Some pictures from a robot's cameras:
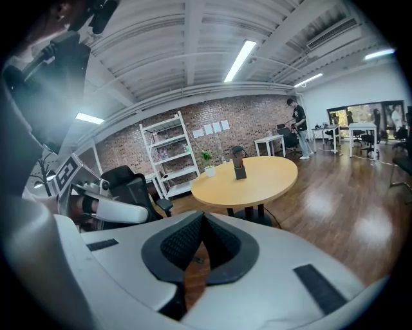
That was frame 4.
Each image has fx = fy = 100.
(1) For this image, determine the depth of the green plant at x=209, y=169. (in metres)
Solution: I'd estimate 0.97 m.
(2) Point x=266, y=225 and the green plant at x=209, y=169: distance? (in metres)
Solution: Looks like 0.93 m.
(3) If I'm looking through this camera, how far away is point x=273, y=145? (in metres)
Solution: The depth is 3.10 m.
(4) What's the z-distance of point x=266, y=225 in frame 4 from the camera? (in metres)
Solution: Point x=266, y=225 in frame 4 sits about 0.89 m away.
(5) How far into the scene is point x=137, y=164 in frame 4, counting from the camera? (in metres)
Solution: Somewhere near 2.54 m.
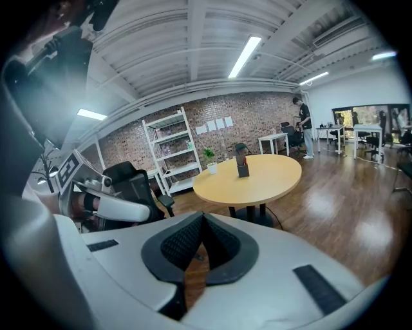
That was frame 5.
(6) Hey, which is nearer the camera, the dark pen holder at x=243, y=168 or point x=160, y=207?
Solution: The dark pen holder at x=243, y=168, I think.
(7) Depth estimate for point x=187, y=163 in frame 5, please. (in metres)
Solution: 2.79 m, roughly.
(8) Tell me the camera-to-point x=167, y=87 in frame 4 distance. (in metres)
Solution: The depth is 2.19 m.
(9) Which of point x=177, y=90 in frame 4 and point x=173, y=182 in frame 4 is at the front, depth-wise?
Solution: Point x=177, y=90 in frame 4, it seems.
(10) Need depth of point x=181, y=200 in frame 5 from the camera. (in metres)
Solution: Looks like 2.02 m.
